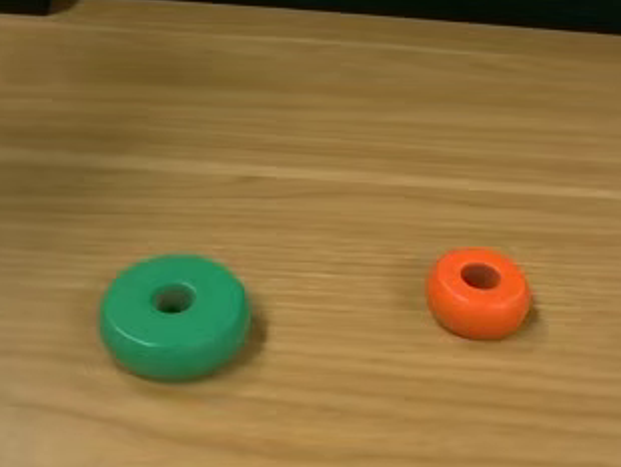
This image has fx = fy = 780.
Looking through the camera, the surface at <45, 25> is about 553mm away.
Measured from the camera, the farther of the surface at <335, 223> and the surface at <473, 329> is the surface at <335, 223>.
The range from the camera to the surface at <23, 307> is 326mm.
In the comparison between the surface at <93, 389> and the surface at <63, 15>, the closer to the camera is the surface at <93, 389>.
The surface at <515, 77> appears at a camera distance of 531mm.
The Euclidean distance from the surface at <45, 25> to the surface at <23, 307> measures 297mm.
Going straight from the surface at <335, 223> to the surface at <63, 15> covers 308mm.
